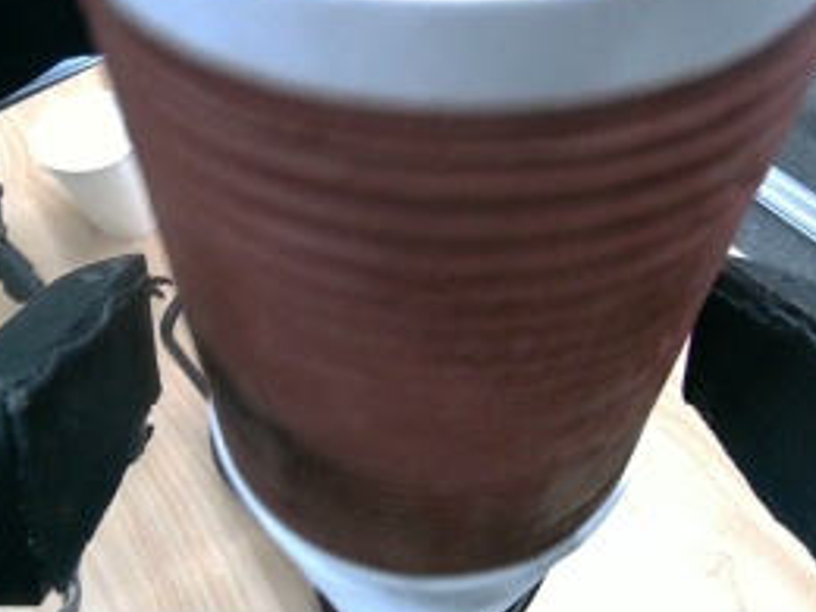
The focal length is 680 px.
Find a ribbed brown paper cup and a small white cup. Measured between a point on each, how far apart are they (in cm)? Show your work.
Ribbed brown paper cup: at (447, 240), depth: about 6.1 cm
Small white cup: at (76, 133), depth: about 47.9 cm
Gap in the image plane: about 22.7 cm
Depth gap = 47.9 - 6.1 = 41.8 cm
Total distance = sqrt(gap in the image plane^2 + depth gap^2) = sqrt(22.7^2 + 41.8^2) = 47.6 cm
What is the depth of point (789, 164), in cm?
130.2
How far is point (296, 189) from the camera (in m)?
0.060
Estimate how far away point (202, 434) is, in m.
0.419
